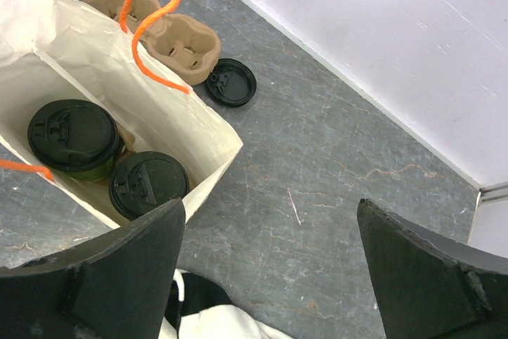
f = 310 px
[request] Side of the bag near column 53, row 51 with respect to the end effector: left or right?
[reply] left
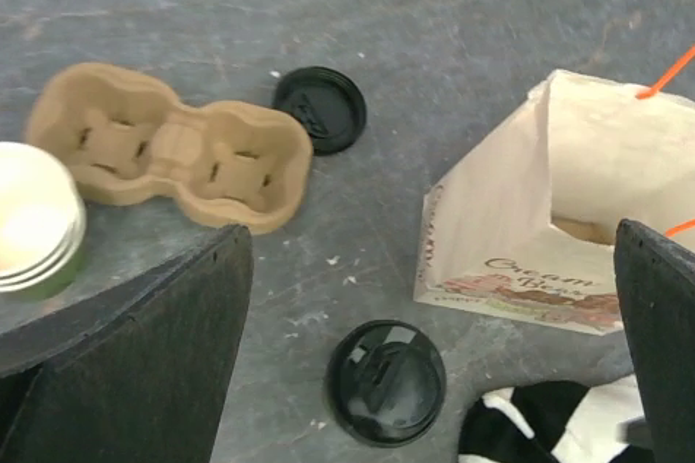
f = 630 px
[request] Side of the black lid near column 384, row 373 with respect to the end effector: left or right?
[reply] left
